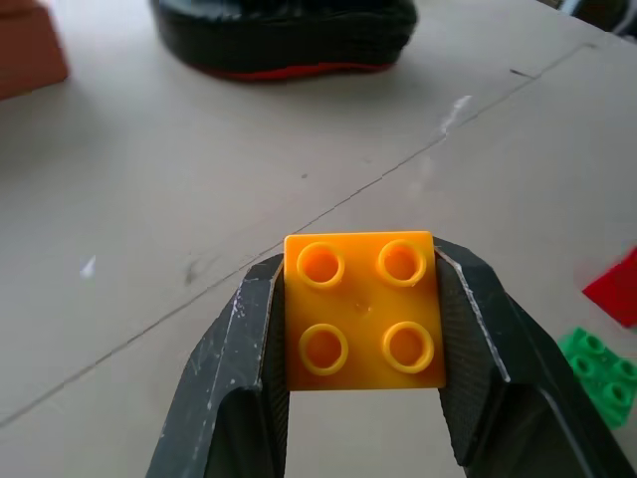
<question>Work out which of the surface at column 122, row 331 and the surface at column 400, row 273 is closer to the camera.</question>
<answer>surface at column 400, row 273</answer>
<question>Work out which of the yellow cube at column 363, row 311 and the surface at column 373, row 152 is closer to the camera.</question>
<answer>yellow cube at column 363, row 311</answer>
<question>Work out which of the surface at column 404, row 263 and the surface at column 430, row 167 is closer to the camera.</question>
<answer>surface at column 404, row 263</answer>
<question>Work out which of the surface at column 429, row 345 and the surface at column 376, row 190 is closer to the camera.</question>
<answer>surface at column 429, row 345</answer>
<question>The yellow cube at column 363, row 311 and the surface at column 122, row 331: distance, in inches? Number only.</question>
<answer>5.8</answer>
